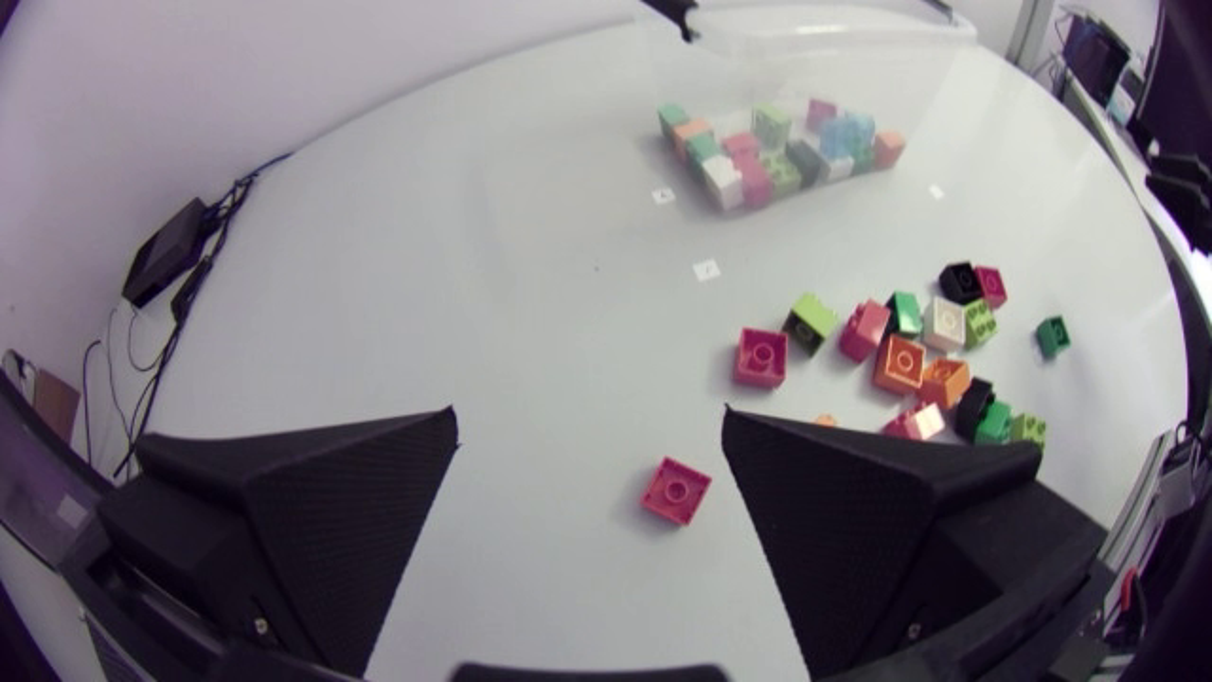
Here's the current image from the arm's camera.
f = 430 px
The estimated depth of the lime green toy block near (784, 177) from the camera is 31.0 cm.
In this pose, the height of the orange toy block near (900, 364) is 2.3 cm.
